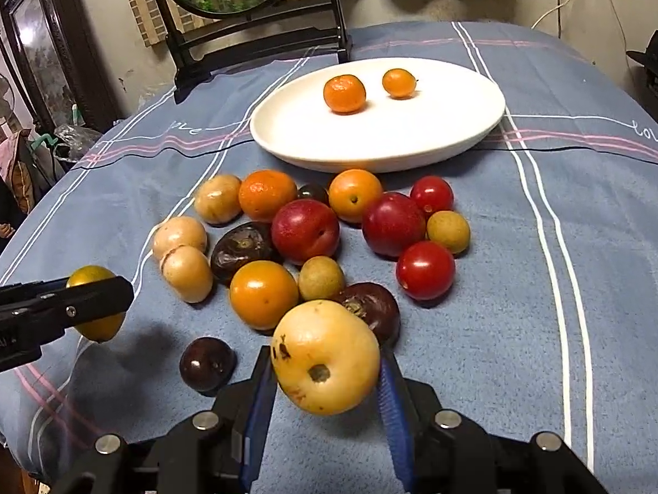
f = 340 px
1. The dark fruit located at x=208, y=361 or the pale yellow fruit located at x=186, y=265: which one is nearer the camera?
the dark fruit
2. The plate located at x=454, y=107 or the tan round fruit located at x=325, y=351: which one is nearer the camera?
the tan round fruit
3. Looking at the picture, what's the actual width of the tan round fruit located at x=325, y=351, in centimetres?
3.7 centimetres
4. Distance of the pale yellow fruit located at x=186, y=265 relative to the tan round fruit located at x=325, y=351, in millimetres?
135 millimetres
